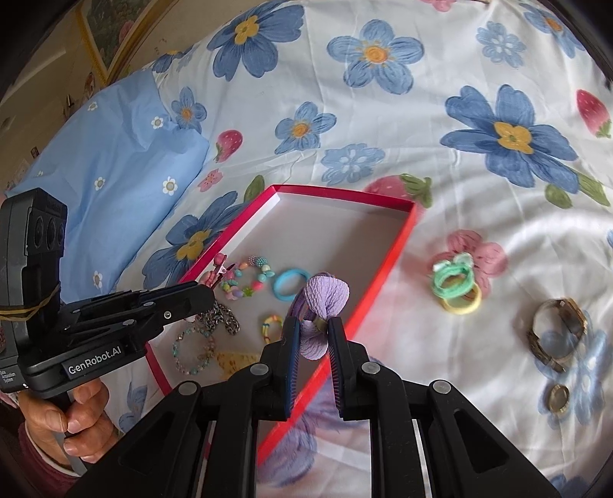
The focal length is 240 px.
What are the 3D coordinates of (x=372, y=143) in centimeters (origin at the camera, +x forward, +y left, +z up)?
(37.1, -11.0, 21.1)

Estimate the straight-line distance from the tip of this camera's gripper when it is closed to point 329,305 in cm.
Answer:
1.8

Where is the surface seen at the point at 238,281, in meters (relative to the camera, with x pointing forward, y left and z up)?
(0.265, 0.083, -0.022)

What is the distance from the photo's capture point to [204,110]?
20.57 inches

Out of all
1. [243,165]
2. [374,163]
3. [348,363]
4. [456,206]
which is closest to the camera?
[348,363]

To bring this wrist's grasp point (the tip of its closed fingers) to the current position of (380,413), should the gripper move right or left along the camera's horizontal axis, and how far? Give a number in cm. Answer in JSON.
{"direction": "right", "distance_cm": 1.9}

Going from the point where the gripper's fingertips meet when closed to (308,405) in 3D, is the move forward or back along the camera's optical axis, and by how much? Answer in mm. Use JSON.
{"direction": "forward", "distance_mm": 26}

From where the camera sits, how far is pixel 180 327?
251 mm

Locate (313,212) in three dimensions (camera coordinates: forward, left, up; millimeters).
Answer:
(296, -3, 64)

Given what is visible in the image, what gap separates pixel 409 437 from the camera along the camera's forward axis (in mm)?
46

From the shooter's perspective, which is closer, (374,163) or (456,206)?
(456,206)

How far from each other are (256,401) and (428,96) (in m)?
0.493

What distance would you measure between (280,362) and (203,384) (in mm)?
163

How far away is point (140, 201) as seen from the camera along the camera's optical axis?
0.482 metres

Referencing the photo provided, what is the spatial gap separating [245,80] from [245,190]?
0.934ft

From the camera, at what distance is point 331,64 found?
0.338 meters

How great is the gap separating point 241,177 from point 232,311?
0.351m

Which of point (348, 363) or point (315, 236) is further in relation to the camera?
point (315, 236)

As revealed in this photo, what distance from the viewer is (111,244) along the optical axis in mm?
435

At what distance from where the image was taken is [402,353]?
16.0 centimetres

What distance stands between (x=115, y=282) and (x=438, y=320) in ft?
2.045

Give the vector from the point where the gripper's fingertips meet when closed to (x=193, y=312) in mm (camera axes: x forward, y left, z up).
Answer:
(18, 83, 2)

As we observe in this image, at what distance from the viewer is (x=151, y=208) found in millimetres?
502

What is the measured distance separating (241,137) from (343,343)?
60.2 cm

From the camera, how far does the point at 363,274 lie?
0.211 metres

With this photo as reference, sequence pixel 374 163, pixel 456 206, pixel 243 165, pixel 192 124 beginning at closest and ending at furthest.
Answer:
pixel 456 206 → pixel 374 163 → pixel 243 165 → pixel 192 124

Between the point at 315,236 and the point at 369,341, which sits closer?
the point at 369,341
